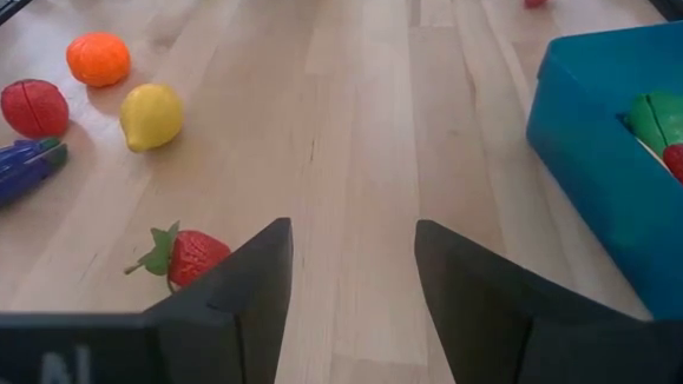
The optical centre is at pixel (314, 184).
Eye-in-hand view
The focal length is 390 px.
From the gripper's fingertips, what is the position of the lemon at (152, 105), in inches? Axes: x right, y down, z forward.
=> -4.9, -2.8, 6.5
